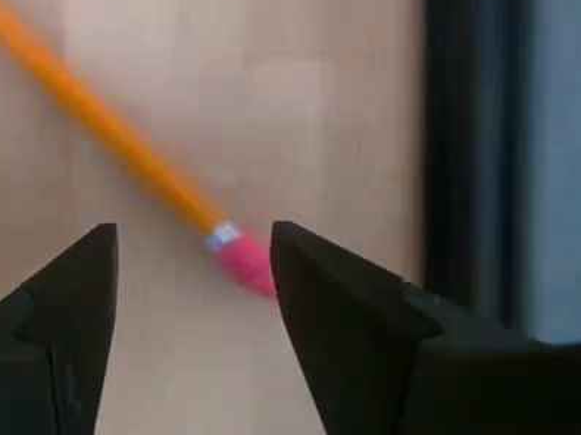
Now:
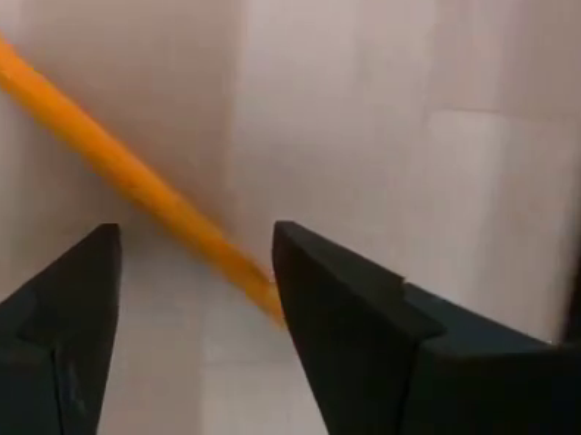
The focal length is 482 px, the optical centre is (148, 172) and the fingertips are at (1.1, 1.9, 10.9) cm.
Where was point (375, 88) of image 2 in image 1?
[200, 45]
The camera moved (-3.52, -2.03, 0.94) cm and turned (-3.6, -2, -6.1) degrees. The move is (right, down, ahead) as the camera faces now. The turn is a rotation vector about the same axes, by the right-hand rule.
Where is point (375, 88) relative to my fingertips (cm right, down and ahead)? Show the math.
In image 1: (200, 45)
Lens distortion: small
With the camera's turn undone = (200, 45) rotated by (3.6, 2, 6.1) degrees = (233, 19)
Disparity in x = 233 - 375 = -142 px
Pixels from centre = 233 - 148 = 85 px
Depth = (focal length × move right - pixels from centre × move ahead) / disparity = (482 × (-3.52) - 85 × 0.94) / (-142) = (-1696.64 - 79.9) / (-142) = -1776.54 / (-142) = 12.5 cm
Right of the camera = (x - centre x) × depth / focal length = (375 - 148) × 12.5 / 482 = 5.9 cm
Down from the camera = (y - centre y) × depth / focal length = (88 - 172) × 12.5 / 482 = -2.2 cm
Offset = (right, down, depth) - fingertips = (5.9, -2.2, 12.5) - (1.1, 1.9, 10.9) = (4.8, -4.1, 1.6) cm
Between the fingers? no
